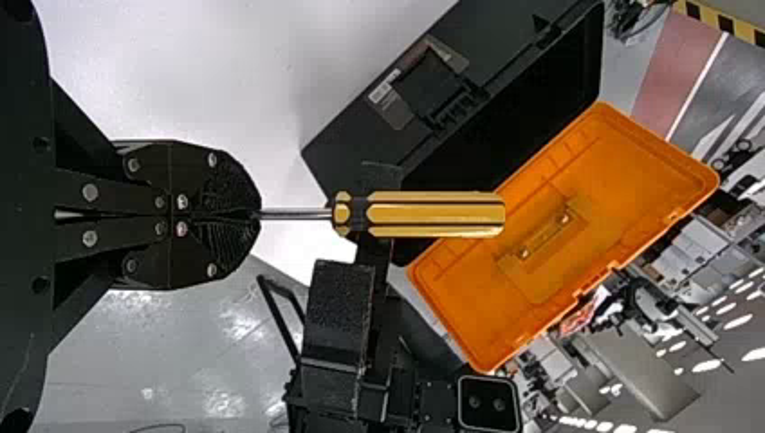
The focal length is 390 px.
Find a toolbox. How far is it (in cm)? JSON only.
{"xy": [493, 82], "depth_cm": 39.4}
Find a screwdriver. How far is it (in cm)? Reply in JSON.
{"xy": [394, 213], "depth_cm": 17.4}
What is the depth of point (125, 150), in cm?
12.3
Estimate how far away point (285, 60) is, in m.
0.41
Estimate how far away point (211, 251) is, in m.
0.15
